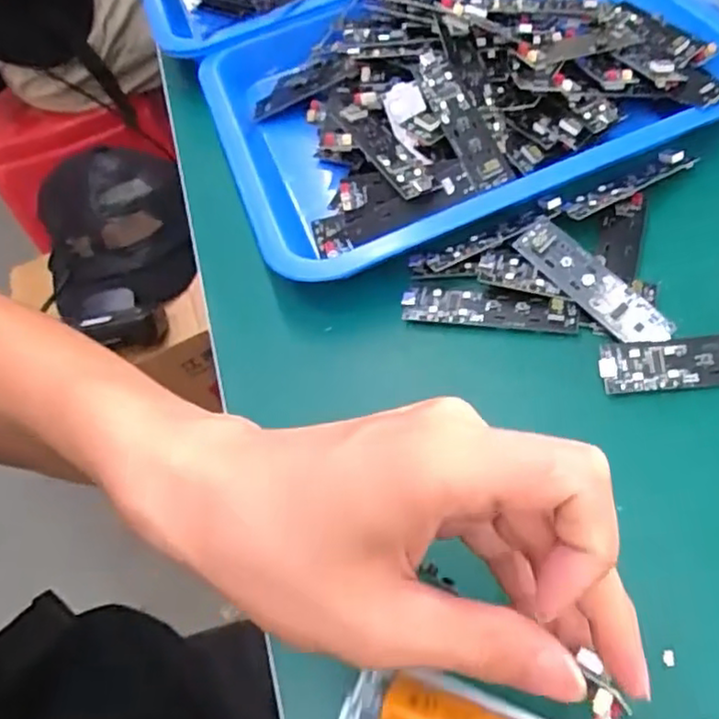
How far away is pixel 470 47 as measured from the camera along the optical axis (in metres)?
0.380

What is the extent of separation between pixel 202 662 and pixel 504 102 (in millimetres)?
389

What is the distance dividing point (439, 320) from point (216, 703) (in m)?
0.267

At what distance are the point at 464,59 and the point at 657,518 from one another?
271 millimetres

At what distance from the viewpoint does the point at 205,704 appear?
1.422 feet

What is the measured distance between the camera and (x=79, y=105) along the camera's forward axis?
107.0 cm

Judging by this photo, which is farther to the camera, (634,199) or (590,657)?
(634,199)

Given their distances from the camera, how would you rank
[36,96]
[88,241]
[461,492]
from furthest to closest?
[36,96] → [88,241] → [461,492]

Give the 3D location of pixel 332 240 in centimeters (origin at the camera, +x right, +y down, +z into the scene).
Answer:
(-1.4, -6.9, 37.9)

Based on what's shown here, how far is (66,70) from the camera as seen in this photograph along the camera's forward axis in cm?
103.6

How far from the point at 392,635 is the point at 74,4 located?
109.5cm

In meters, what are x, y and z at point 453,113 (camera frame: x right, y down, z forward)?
(0.053, -0.139, 0.357)

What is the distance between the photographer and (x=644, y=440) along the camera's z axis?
28.9 centimetres

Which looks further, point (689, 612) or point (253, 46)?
point (253, 46)

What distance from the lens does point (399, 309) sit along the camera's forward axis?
0.356 metres

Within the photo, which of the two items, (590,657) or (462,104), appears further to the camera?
(462,104)

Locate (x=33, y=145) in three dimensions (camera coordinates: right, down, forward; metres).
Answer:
(-0.508, -0.347, 1.113)

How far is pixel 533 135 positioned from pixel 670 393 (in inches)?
6.80

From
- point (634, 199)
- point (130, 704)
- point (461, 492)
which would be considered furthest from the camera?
point (130, 704)

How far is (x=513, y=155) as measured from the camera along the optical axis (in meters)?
0.369

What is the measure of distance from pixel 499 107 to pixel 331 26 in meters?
0.172

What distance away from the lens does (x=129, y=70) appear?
109.5 cm

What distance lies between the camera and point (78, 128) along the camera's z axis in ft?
3.631
